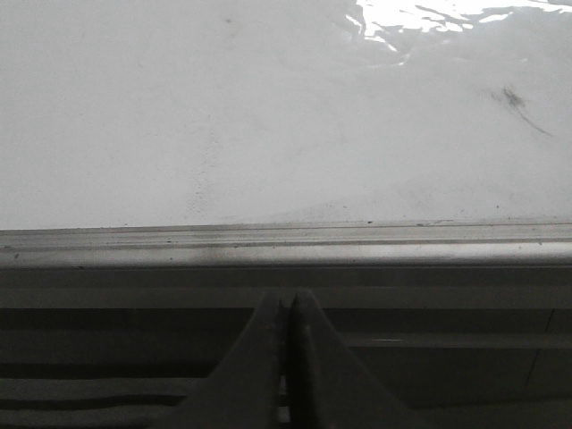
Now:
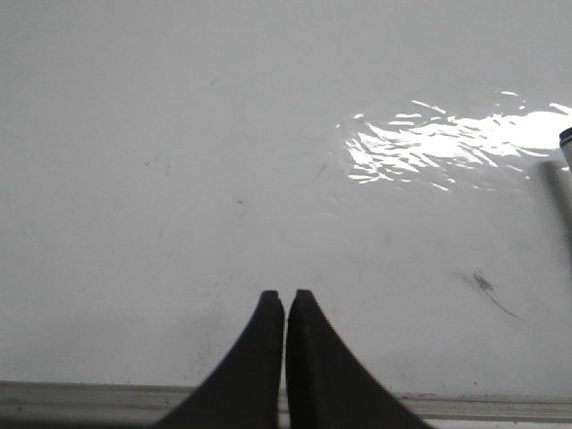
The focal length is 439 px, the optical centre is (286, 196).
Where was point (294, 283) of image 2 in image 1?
[296, 112]
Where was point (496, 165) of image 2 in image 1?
out of view
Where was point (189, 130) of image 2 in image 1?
out of view
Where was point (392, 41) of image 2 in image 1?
out of view
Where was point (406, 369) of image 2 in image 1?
[421, 196]
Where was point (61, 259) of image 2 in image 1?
[32, 100]
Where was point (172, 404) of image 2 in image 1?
[173, 243]
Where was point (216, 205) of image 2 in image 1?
[201, 27]
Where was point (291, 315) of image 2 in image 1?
on the gripper
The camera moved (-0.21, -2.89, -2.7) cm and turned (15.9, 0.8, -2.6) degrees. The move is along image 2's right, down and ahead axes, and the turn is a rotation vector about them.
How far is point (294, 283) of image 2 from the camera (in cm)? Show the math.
Match in image 1: (296, 112)
Lens distortion: small
With the camera's turn undone = (296, 112) rotated by (-15.9, -0.8, 2.6) degrees = (291, 235)
Shift in y = 235 - 283 = -48 px
Pixels from centre = 235 - 196 = 39 px
Depth = (focal length · move down - pixels from centre · move ahead) / shift = (439 · (-2.89) - 39 · (-2.7)) / (-48) = (-1268.71 - (-105.3)) / (-48) = -1163.41 / (-48) = 24.2 cm
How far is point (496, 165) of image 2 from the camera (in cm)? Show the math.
Match in image 1: out of view, so can't triangulate
Depth by eye ≈ 26.4 cm
